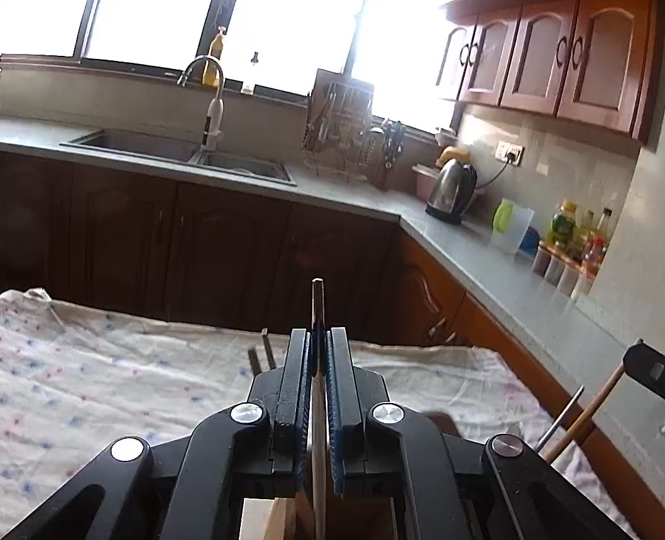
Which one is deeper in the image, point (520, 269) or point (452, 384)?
point (520, 269)

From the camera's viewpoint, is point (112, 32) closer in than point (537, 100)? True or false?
false

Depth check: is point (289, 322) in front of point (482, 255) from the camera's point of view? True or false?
false

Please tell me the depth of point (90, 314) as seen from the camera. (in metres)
0.424 m

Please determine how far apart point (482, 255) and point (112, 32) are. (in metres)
1.858 m

